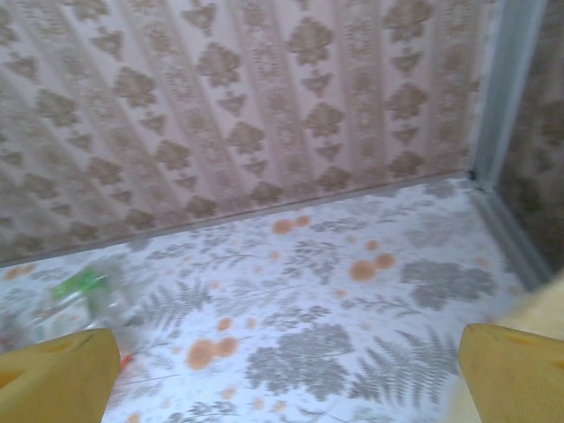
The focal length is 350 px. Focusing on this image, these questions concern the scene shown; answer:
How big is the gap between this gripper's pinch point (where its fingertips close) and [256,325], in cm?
46.5

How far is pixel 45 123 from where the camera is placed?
578mm

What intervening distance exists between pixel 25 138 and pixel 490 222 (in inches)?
31.83

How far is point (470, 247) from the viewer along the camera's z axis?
543 mm

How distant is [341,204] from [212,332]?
1.089ft

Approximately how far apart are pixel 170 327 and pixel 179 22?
0.468m

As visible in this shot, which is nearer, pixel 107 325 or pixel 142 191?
pixel 107 325

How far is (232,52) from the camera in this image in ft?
1.677

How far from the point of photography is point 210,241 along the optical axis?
686 millimetres

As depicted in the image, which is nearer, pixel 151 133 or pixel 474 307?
pixel 474 307

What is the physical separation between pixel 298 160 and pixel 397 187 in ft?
0.660

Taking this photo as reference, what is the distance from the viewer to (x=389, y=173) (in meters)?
0.687

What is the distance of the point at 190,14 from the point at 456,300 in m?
0.549

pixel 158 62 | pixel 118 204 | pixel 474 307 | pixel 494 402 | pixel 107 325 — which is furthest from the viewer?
pixel 118 204

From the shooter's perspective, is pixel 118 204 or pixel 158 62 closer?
pixel 158 62

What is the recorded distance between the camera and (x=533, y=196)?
545mm

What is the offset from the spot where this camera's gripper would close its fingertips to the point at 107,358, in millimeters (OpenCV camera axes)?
(-48, 3, -4)

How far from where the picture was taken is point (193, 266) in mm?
649

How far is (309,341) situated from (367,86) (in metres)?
0.408

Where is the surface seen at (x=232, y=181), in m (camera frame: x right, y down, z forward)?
(-0.104, -0.058, 0.685)

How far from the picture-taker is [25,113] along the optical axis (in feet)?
1.848

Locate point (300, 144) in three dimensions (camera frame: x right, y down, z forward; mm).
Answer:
(30, -123, 630)

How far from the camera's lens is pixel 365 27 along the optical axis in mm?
496

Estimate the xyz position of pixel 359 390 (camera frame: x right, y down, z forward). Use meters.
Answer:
(0.095, 0.230, 0.437)

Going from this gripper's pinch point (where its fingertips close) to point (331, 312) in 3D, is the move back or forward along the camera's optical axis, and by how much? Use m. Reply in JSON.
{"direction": "forward", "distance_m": 0.428}

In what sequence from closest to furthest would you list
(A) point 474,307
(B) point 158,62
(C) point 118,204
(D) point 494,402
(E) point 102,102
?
(D) point 494,402
(A) point 474,307
(B) point 158,62
(E) point 102,102
(C) point 118,204

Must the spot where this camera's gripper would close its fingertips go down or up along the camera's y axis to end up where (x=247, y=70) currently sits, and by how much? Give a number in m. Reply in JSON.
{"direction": "up", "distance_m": 0.253}
